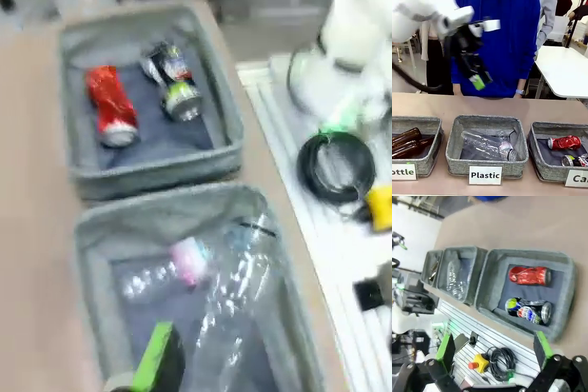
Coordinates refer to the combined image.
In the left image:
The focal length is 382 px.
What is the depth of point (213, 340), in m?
0.445
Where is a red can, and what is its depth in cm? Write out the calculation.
Location: (112, 107)
Opposite edges: (96, 110), (130, 101)
Apparent size = sqrt((130 - 96)^2 + (110 - 101)^2) = 35 px
Actual size ≈ 4.8 cm
Depth = focal length * actual size / apparent size = 382 * 4.8 / 35 = 52.4 cm
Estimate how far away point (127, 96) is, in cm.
54.8
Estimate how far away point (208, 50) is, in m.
0.514
